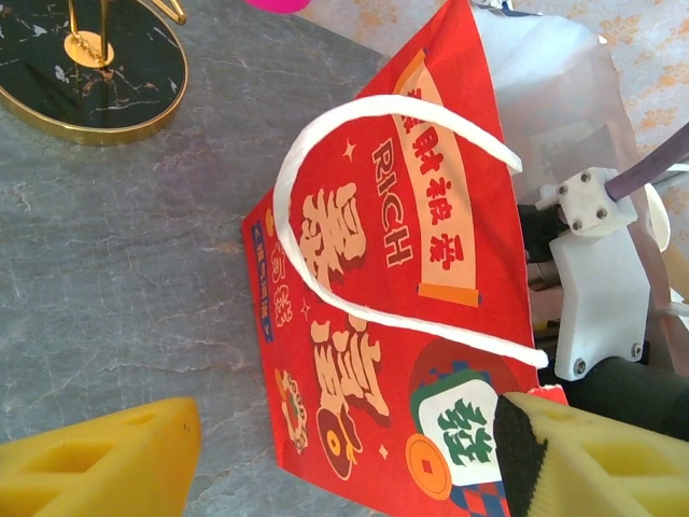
1. The gold-rimmed black disc @ column 123, row 101 lands on which side, right or left, if the image is flipped top-to-bottom?
left
2. Rebuilding this photo as paper cutout layers, should the white handle @ column 379, row 105 be placed behind the gold-rimmed black disc @ column 123, row 101?
no
3. If the image is cropped to the columns between its right edge and the white handle @ column 379, row 105's center, is the gold-rimmed black disc @ column 123, row 101's center inside the crop?
no
